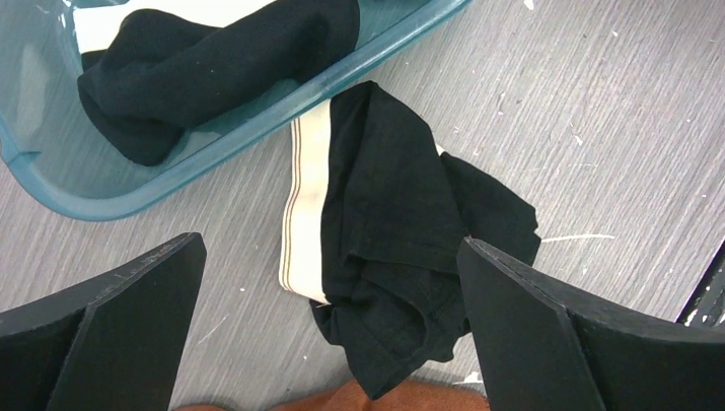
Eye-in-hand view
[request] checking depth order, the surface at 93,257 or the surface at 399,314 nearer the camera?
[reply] the surface at 399,314
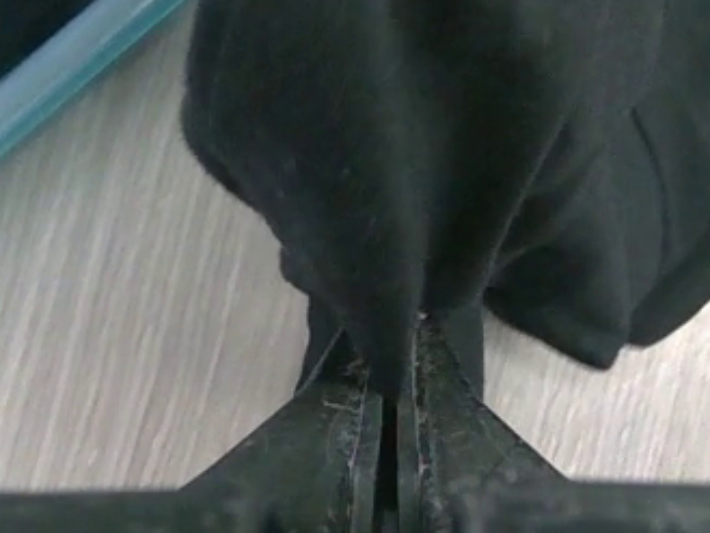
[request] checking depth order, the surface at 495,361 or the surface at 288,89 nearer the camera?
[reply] the surface at 288,89
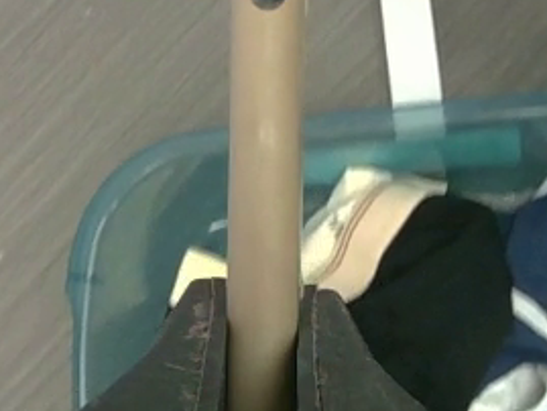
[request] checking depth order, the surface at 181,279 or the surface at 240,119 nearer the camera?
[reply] the surface at 240,119
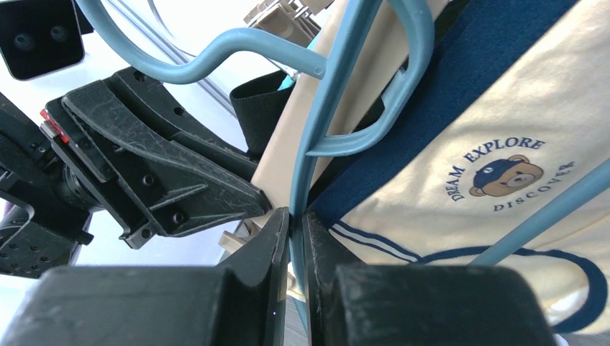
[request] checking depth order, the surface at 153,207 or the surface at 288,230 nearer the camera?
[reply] the surface at 288,230
